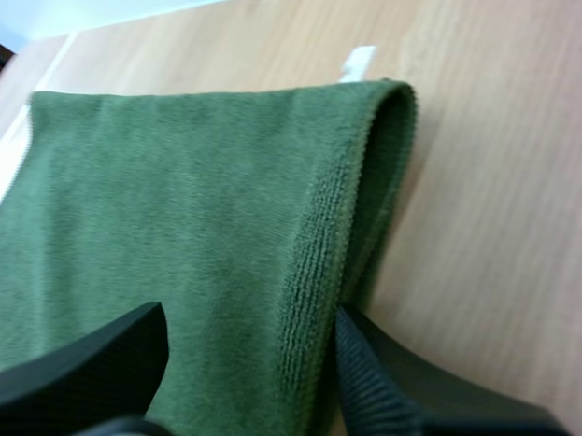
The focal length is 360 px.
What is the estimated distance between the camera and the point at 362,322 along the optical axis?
4.10 inches

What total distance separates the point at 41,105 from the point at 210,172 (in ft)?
0.763

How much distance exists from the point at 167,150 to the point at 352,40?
0.116 m

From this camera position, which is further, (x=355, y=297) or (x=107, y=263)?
(x=107, y=263)

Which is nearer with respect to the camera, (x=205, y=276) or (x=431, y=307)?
(x=431, y=307)

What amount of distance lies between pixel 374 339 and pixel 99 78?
14.96 inches

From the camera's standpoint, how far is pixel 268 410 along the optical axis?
0.393ft

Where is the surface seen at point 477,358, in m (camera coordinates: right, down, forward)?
(0.054, 0.041, 0.104)

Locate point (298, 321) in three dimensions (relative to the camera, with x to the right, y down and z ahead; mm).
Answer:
(2, 34, 118)

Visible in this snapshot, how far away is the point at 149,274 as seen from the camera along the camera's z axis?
178 mm

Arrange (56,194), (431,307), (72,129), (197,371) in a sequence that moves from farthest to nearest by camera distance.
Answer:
(72,129), (56,194), (197,371), (431,307)

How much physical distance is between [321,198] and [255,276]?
0.043 metres

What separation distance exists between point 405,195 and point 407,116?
0.029 m

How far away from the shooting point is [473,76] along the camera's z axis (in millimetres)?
141

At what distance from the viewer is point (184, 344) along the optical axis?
0.483ft

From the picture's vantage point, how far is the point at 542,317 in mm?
100

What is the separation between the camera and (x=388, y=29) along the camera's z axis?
176 mm

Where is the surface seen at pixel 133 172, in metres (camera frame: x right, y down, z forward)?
(-0.095, -0.028, 0.218)

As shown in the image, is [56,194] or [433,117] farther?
[56,194]

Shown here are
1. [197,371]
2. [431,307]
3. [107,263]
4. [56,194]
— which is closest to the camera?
[431,307]

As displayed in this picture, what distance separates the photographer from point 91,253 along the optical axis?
0.693 ft

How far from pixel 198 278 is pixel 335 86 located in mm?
99

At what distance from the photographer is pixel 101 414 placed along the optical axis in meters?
0.083
